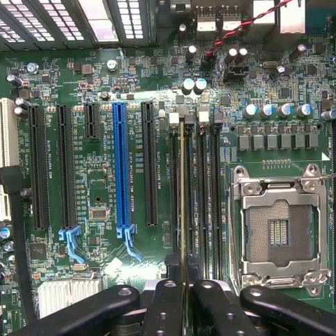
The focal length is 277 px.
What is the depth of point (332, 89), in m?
0.209
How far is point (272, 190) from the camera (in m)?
0.206
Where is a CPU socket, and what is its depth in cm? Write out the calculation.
Pixel: (279, 231)
Opposite edges: (279, 178), (282, 288)
Size in the image = √((282 - 279)² + (288 - 178)²) = 110 px
Physical size ≈ 8.3 cm
Depth = focal length × physical size / size in the image = 277 × 8.3 / 110 = 20.9 cm
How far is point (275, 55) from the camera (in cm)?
20.7
